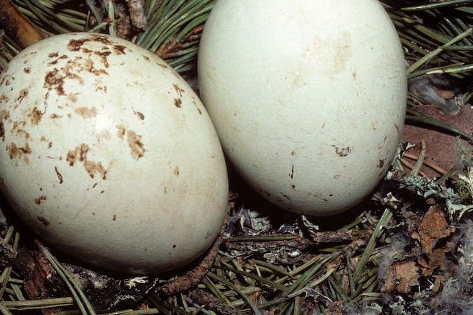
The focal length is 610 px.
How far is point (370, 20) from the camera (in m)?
0.162
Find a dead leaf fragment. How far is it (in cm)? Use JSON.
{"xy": [431, 229], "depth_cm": 17.3}
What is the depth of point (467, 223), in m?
0.173
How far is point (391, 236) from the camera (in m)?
0.180
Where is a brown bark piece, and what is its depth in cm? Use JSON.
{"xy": [442, 140], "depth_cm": 18.9}
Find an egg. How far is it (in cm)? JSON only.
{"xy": [304, 84], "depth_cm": 15.6}
